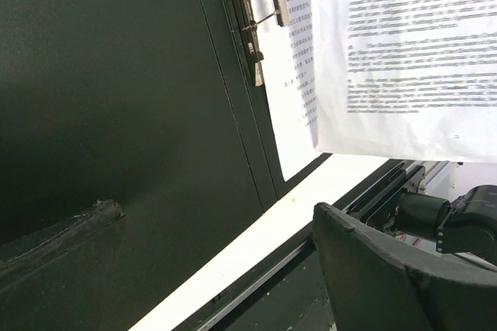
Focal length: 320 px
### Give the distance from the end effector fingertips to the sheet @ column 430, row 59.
195mm.

